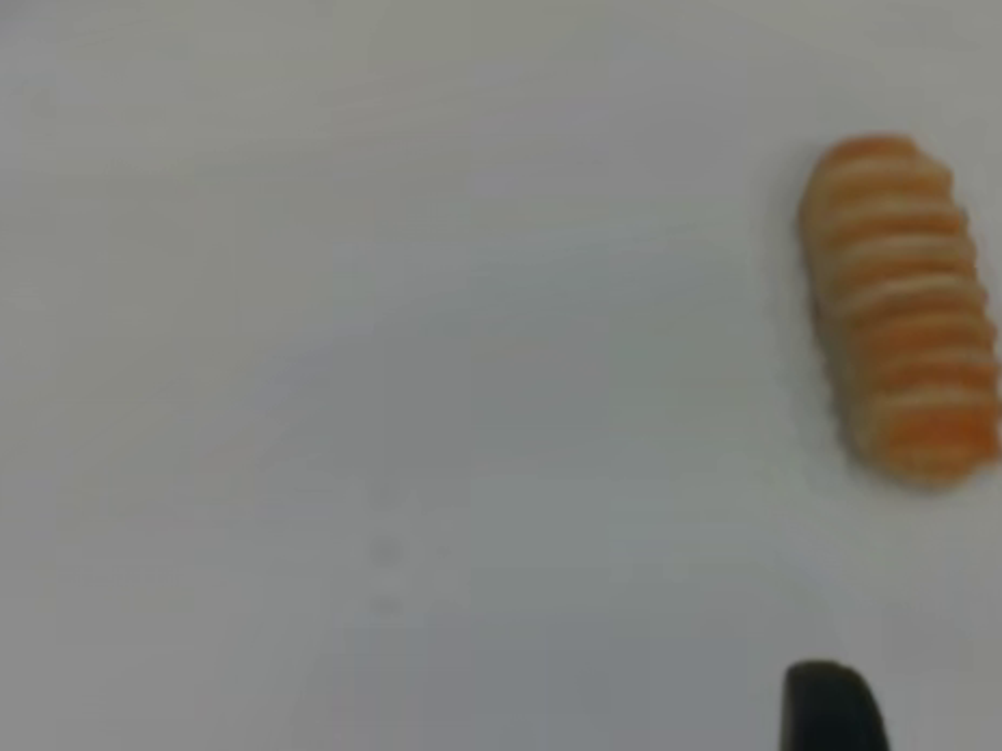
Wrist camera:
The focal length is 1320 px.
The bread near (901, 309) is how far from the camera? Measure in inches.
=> Somewhere near 19.5 inches.
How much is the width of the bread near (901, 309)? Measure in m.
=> Somewhere near 0.065 meters.
